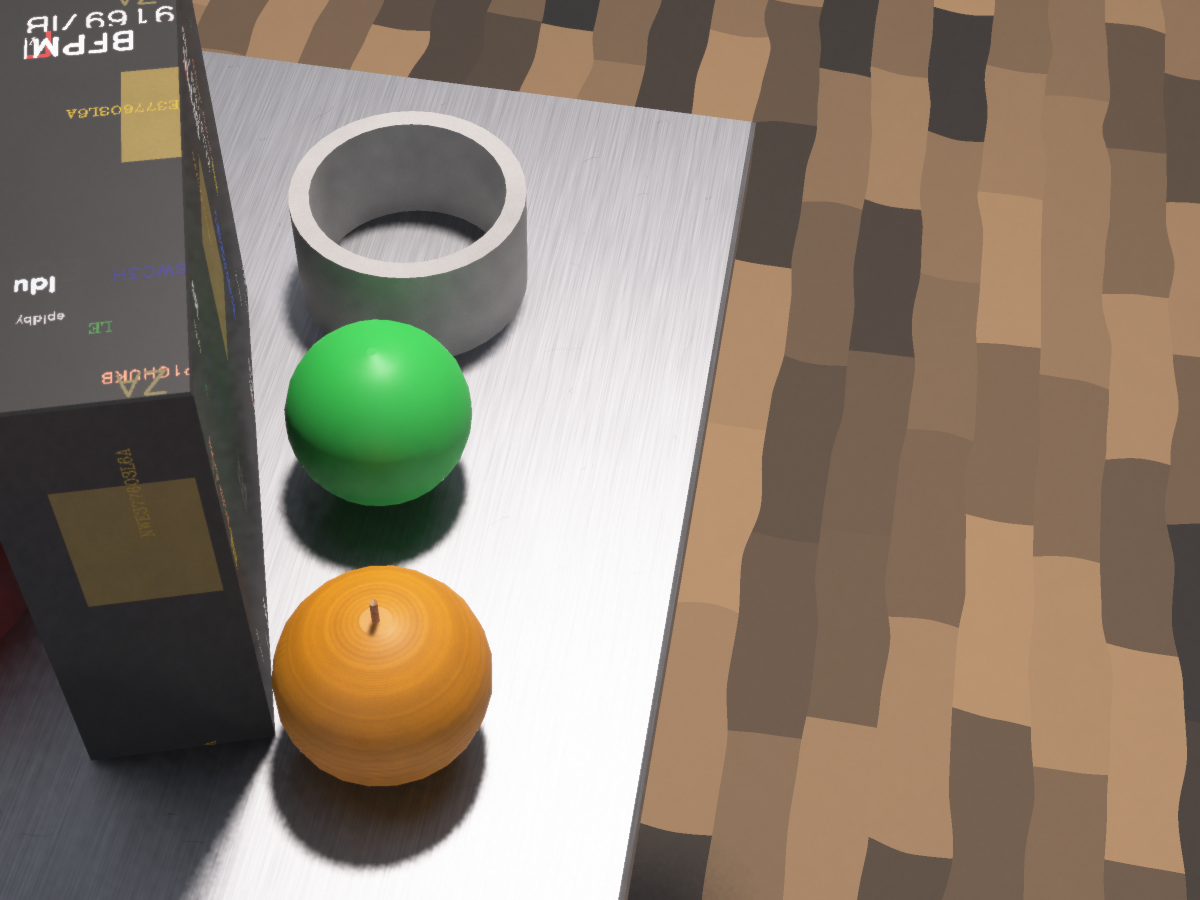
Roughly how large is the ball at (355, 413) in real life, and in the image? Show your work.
True size ≈ 6.5 cm
Endpoints: (284, 413), (471, 413)
Apparent size = 471 - 284 = 187 px
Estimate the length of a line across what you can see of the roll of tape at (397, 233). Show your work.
True size ≈ 8.8 cm
Endpoints: (293, 235), (526, 232)
Apparent size = sqrt((526 - 293)^2 + (235 - 232)^2) = 233 px
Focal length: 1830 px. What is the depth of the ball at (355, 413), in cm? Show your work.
Depth = focal length * true size / apparent size = 1830 * 6.5 / 187 = 63.6 cm
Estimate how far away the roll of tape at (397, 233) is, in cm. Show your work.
Depth = focal length * true size / apparent size = 1830 * 8.8 / 233 = 69.1 cm
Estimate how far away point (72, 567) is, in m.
0.521
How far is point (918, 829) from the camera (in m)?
1.267
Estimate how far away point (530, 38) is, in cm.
177.2
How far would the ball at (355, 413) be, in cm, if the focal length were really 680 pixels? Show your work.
Depth = focal length * true size / apparent size = 680 * 6.5 / 187 = 23.6 cm
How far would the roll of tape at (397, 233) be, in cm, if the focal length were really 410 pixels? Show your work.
Depth = focal length * true size / apparent size = 410 * 8.8 / 233 = 15.5 cm
